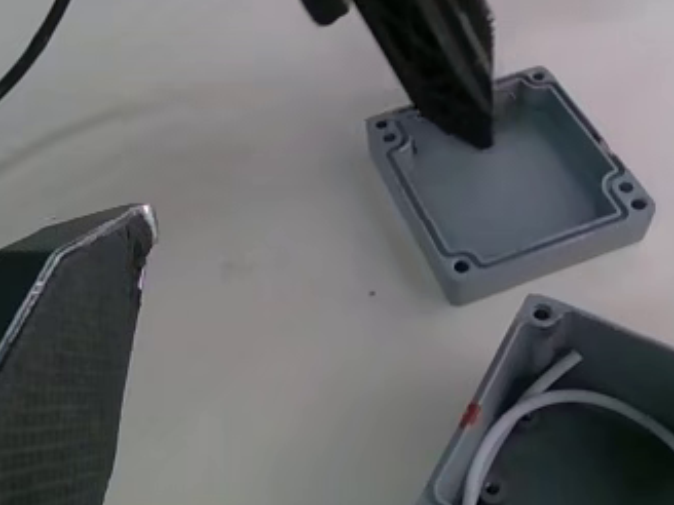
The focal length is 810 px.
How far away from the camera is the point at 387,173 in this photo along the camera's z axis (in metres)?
0.276

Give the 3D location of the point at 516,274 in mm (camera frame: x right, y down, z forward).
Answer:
(57, 7, 255)

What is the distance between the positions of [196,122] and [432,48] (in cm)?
11.5

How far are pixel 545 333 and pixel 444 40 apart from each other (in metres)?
0.097

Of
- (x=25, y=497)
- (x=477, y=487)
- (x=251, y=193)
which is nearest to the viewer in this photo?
(x=25, y=497)

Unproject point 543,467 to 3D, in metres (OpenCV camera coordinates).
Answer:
(0.056, 0.057, 0.219)

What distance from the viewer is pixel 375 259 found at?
275 mm

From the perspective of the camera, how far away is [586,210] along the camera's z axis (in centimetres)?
26.8

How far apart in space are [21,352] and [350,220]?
220 millimetres

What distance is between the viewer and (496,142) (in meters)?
0.287

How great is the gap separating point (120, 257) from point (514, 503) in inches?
6.09

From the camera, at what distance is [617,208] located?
255 millimetres

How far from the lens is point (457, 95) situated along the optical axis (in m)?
0.265

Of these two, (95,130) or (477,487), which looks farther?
(95,130)

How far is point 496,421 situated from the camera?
0.214 metres

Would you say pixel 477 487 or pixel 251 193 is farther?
pixel 251 193

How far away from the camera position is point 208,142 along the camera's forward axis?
31.7 centimetres

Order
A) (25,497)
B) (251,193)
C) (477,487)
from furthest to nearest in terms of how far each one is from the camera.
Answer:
(251,193) > (477,487) > (25,497)

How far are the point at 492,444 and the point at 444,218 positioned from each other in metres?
0.085

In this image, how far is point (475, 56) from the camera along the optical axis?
0.845 feet

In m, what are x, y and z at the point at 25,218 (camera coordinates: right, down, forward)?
(-0.115, -0.013, 0.306)

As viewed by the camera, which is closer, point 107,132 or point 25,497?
point 25,497

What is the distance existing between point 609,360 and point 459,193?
0.085m
